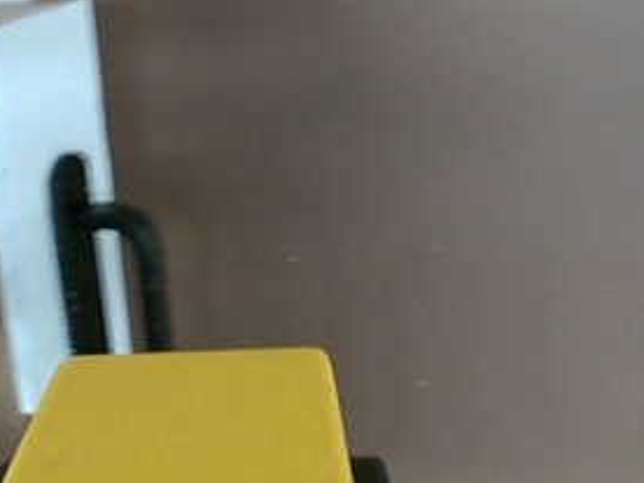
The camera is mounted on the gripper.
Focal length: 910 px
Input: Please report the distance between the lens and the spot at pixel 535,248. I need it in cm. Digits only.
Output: 47.4
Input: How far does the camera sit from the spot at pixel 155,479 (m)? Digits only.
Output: 0.130
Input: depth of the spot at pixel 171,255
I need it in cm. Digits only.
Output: 52.1
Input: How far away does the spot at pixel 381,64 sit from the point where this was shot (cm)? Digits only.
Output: 45.4
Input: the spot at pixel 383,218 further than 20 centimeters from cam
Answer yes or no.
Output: Yes
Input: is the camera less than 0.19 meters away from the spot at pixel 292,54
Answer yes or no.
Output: No
